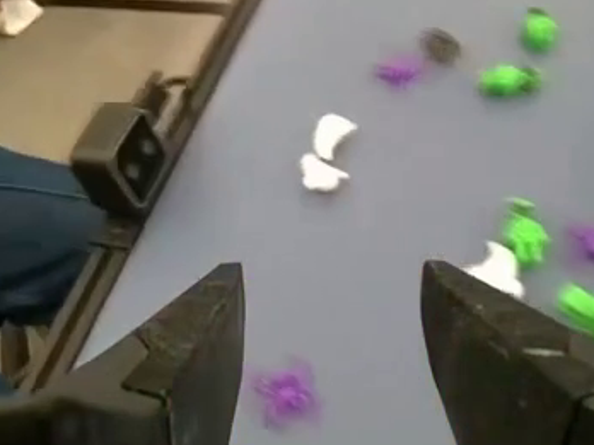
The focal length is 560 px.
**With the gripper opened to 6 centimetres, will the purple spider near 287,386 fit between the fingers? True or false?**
True

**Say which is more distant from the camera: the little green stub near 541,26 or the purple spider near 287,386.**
The little green stub

